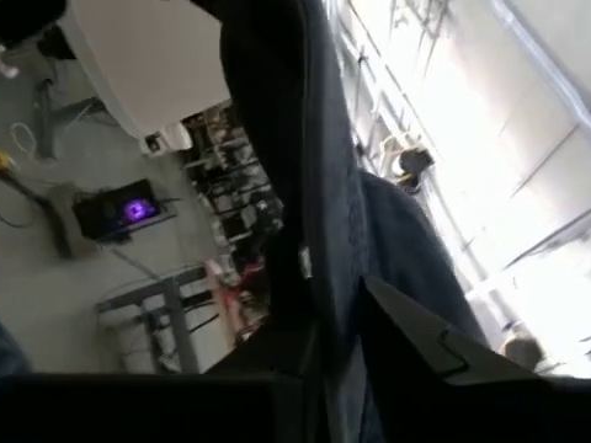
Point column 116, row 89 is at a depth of 39.9 centimeters.
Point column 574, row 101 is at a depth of 224.1 centimeters.
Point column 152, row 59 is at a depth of 40.3 centimeters.
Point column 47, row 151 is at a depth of 283.8 centimeters.
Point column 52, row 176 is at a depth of 279.8 centimeters.
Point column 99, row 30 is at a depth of 36.9 centimeters.
